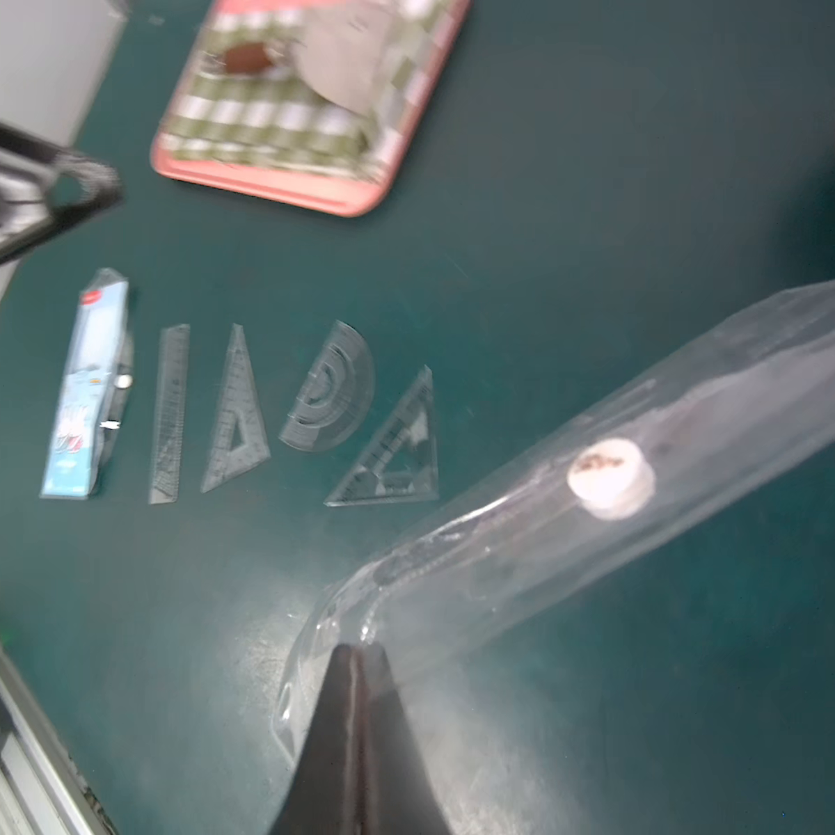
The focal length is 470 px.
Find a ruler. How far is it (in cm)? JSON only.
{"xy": [175, 337], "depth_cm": 46.6}
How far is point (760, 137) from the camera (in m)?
0.276
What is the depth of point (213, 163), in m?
0.489
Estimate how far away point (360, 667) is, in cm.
8.6
